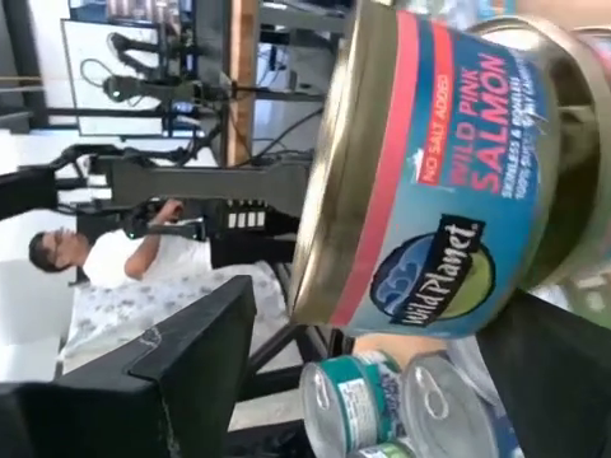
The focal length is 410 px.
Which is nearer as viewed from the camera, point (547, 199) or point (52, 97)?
point (547, 199)

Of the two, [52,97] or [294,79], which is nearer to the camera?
[294,79]

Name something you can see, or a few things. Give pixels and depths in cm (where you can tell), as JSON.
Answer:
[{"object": "pink salmon can", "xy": [438, 191], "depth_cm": 7.5}, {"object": "seated person", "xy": [94, 260]}]

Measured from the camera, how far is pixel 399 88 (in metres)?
0.075

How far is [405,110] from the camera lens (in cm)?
7.4

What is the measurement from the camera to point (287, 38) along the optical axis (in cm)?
259.7

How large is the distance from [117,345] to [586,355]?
3534 millimetres

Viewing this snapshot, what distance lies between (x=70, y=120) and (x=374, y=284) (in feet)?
14.277

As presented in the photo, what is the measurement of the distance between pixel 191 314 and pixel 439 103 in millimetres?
62

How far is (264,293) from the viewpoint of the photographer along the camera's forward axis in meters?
3.453

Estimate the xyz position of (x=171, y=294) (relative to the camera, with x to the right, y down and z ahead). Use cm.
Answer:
(-113.5, 55.8, 360.1)

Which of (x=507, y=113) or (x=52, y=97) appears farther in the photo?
(x=52, y=97)

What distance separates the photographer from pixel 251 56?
1443mm

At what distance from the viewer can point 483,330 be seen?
0.095 meters

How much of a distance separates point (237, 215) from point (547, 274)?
1.837 meters

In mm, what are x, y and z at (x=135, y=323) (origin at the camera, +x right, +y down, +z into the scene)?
(-1330, 746, 3339)

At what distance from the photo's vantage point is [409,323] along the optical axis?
8.9cm

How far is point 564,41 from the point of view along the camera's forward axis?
0.333ft
